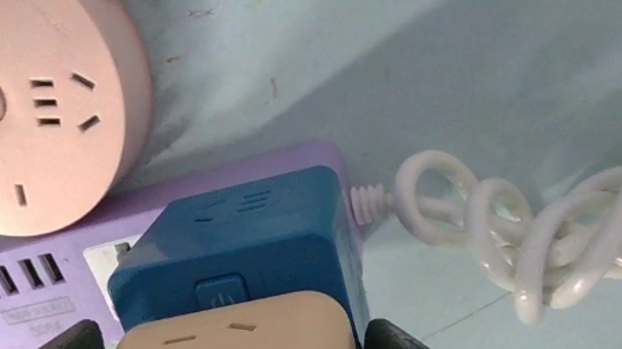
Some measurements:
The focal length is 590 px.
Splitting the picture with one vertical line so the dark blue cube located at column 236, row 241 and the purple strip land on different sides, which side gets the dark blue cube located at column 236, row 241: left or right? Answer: Right
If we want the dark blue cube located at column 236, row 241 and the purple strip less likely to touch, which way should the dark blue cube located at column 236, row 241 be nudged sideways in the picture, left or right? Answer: Right
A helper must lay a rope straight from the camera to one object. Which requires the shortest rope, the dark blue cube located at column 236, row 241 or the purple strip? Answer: The dark blue cube
